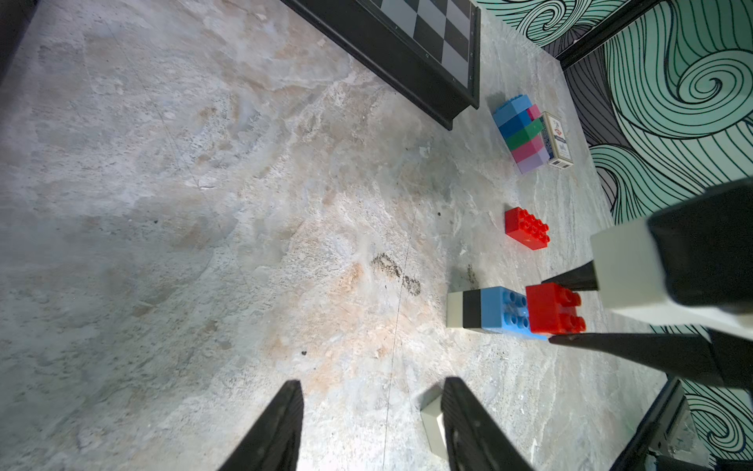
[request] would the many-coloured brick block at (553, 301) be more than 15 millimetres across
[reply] Yep.
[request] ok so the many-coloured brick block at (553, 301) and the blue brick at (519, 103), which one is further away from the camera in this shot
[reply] The blue brick.
